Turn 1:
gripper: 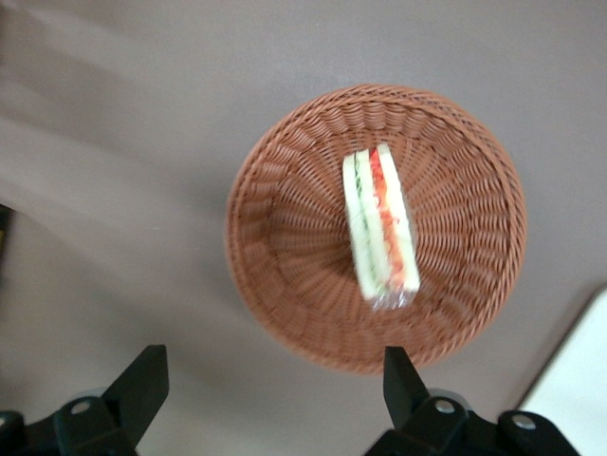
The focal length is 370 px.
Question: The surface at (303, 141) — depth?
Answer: 37.1 cm

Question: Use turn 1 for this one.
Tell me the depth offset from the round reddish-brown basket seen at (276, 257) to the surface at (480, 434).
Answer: -31.7 cm

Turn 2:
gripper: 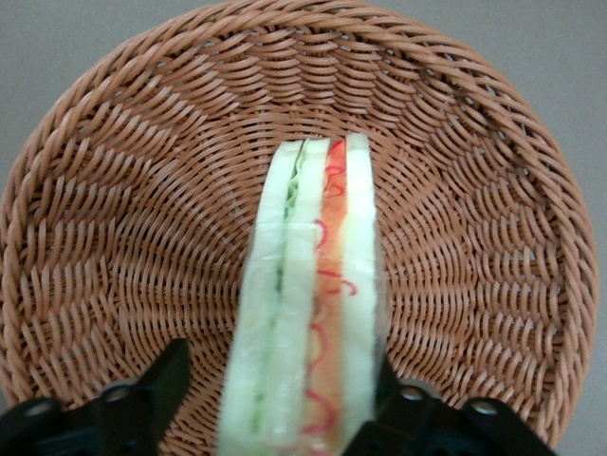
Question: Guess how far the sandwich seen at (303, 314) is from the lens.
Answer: 12.5 cm

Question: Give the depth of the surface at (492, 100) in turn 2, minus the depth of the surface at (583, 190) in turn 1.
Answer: -22.3 cm

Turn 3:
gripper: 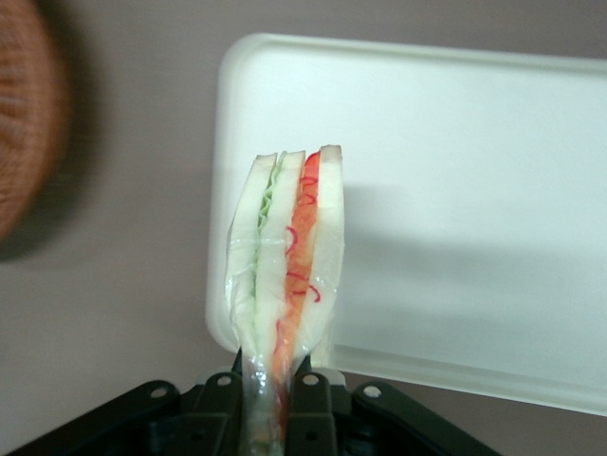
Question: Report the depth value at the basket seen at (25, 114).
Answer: 28.5 cm

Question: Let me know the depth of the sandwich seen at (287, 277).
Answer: 12.8 cm

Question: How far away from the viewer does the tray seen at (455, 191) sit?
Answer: 28.5 cm

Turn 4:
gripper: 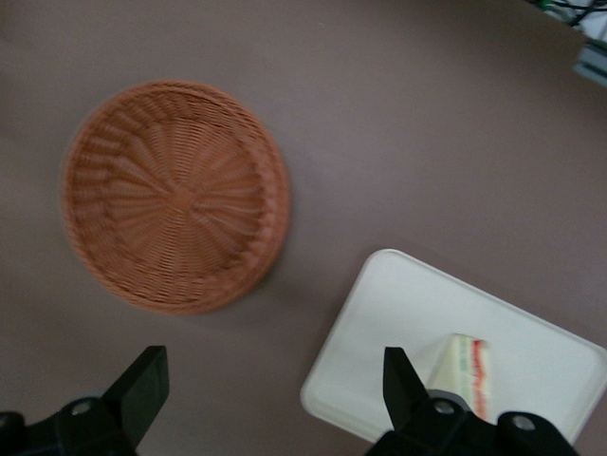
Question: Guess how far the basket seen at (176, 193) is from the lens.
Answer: 50.2 cm

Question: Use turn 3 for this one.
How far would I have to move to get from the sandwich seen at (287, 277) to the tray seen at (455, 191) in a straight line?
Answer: 20.5 cm

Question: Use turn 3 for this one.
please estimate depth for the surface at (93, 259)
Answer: 34.1 cm

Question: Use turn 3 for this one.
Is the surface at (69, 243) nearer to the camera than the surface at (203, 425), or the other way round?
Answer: the surface at (203, 425)

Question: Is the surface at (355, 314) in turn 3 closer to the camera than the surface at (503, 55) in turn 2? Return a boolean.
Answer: false

